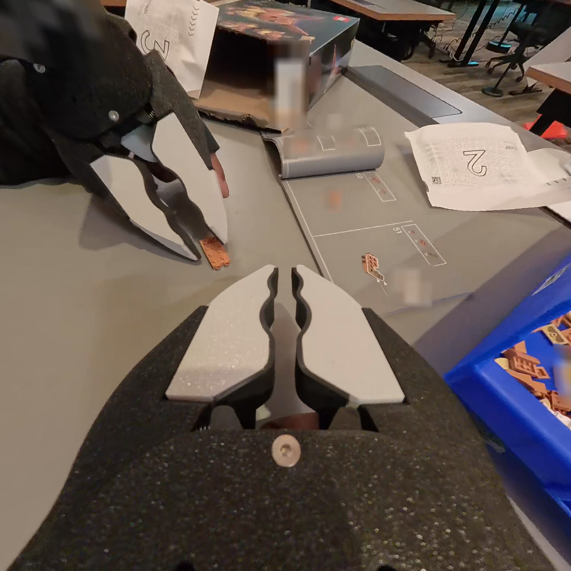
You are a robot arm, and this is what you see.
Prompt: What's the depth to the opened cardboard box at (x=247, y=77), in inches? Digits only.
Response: 17.8

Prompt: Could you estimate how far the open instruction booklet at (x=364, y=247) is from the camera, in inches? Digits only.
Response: 9.1

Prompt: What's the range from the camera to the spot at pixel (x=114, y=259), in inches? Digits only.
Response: 8.1

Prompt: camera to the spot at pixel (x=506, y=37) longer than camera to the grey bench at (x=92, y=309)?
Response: Yep.

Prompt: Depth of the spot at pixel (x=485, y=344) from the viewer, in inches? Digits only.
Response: 5.6

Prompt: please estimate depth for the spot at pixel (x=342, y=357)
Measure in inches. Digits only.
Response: 3.0

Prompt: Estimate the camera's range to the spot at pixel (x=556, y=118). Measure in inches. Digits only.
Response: 45.1

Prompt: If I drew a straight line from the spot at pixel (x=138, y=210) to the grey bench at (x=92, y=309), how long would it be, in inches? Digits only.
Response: 3.2

